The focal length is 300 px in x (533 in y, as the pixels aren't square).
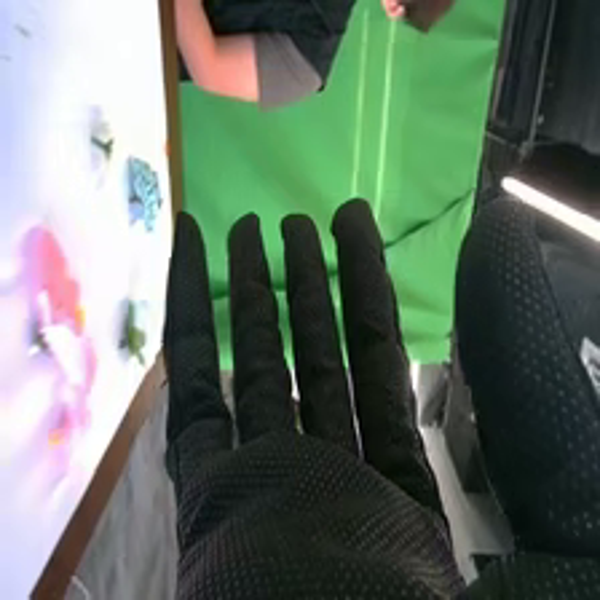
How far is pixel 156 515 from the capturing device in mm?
1899

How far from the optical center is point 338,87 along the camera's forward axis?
4.305 ft

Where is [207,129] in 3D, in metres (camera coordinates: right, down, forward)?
(-0.433, -0.431, 1.373)

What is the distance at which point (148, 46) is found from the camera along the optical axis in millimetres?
357

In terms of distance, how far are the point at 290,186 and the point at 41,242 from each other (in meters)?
1.230

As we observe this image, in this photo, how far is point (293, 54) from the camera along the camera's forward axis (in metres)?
0.808

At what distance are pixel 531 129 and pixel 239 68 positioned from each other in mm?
2403

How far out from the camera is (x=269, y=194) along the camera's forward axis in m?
1.426

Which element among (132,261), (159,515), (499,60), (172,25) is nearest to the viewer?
(132,261)

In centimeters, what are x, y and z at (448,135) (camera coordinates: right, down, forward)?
(66.5, -41.8, 137.2)

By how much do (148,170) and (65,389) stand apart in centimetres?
15.1

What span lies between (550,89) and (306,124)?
1.918m

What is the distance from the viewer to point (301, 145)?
4.501 feet

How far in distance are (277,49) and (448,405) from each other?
3384mm

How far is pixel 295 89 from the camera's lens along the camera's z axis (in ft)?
2.808

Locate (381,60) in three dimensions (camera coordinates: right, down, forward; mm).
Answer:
(337, -572, 1288)

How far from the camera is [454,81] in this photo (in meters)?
1.311

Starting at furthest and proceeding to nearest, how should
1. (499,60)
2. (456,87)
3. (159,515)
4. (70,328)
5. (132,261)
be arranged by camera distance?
(499,60) → (159,515) → (456,87) → (132,261) → (70,328)

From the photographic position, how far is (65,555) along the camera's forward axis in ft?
0.823

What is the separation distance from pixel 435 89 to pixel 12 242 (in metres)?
1.447

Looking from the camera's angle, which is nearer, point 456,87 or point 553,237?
point 456,87

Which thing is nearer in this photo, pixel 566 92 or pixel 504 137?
pixel 566 92

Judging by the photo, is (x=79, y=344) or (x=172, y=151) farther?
(x=172, y=151)
